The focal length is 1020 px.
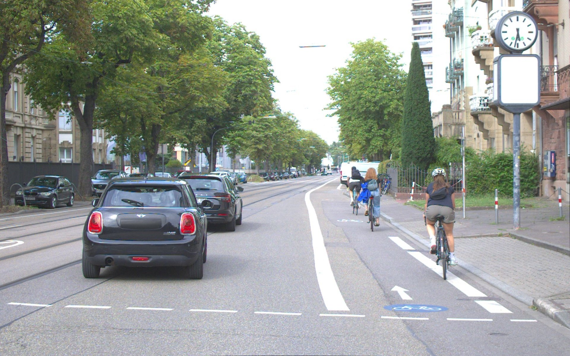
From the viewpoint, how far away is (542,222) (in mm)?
26162

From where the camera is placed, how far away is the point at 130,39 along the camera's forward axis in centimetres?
4713

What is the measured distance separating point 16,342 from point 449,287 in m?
6.84

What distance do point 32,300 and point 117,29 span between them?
3662cm

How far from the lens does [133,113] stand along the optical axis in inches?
2638

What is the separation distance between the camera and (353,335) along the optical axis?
31.9 ft

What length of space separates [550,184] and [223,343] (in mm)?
35938

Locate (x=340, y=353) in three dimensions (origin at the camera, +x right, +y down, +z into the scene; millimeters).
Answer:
(489, 1533, 8746)

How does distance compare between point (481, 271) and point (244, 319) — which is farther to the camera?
point (481, 271)

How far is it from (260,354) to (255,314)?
2.37 m

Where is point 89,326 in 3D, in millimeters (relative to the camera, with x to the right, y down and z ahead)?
(-1913, 1490, 10037)

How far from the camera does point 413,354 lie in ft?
28.6

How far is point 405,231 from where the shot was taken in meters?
27.5

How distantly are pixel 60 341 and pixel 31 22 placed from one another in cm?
3169

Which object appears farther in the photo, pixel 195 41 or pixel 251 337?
pixel 195 41

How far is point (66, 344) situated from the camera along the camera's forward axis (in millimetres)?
8951

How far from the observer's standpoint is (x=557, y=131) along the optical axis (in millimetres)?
41990

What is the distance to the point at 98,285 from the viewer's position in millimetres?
13552

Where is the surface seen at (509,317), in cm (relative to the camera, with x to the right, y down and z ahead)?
(248, 156, 1112)

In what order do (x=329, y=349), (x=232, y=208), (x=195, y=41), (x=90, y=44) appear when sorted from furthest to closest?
1. (x=195, y=41)
2. (x=90, y=44)
3. (x=232, y=208)
4. (x=329, y=349)

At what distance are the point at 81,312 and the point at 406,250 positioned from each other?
1085 centimetres

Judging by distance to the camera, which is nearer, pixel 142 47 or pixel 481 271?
pixel 481 271

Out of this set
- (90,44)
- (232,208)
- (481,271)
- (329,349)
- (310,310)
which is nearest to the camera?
(329,349)
